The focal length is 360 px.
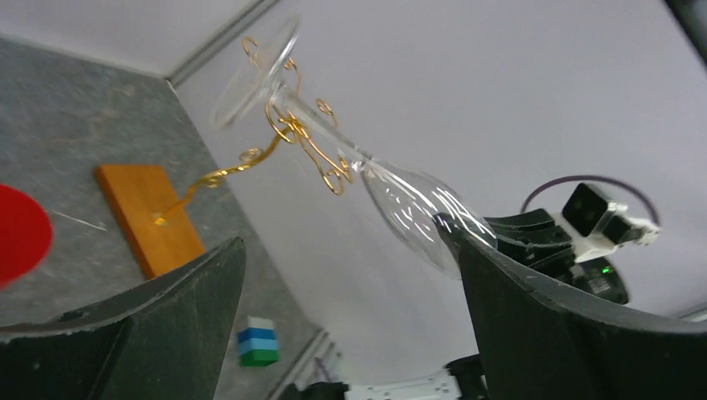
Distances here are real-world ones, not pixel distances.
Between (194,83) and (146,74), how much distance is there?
11.3cm

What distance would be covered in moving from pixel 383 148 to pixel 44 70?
2.014 feet

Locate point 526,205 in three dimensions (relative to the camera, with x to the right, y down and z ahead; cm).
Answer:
(34.8, 0.9, 74.7)

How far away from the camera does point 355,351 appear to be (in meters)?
0.883

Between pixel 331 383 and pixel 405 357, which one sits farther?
pixel 405 357

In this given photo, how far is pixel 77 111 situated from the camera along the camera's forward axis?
58.9 centimetres

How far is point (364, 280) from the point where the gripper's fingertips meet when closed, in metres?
0.724

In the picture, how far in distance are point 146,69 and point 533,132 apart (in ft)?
2.825

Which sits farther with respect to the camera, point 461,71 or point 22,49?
point 461,71

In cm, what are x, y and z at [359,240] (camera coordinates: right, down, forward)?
(0.1, 9.2, 84.4)

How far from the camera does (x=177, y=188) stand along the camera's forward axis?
0.699 metres

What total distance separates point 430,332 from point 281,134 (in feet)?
1.896

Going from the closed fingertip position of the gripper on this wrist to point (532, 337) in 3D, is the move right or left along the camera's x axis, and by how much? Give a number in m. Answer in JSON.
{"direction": "right", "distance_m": 0.044}

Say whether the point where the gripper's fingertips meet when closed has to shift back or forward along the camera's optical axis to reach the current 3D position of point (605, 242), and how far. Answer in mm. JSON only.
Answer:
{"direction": "forward", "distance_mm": 173}

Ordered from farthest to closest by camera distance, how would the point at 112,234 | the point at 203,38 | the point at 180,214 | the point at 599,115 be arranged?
the point at 203,38
the point at 599,115
the point at 180,214
the point at 112,234

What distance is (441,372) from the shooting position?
61.8cm

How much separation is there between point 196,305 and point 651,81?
2.787 feet

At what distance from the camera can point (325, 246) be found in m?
0.866

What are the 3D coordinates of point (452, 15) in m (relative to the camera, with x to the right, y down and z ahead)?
(0.191, -0.381, 0.734)

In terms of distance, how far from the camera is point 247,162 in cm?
56.4

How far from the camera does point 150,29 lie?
721 mm

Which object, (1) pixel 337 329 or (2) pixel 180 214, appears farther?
(1) pixel 337 329

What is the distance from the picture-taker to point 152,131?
0.720 meters

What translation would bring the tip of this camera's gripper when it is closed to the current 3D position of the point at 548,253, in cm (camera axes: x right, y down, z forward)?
(16.7, 2.7, 16.4)

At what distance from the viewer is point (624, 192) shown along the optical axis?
0.698 meters

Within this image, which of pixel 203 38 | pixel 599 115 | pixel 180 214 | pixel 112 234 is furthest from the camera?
pixel 203 38

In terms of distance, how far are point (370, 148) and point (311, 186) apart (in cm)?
16.7
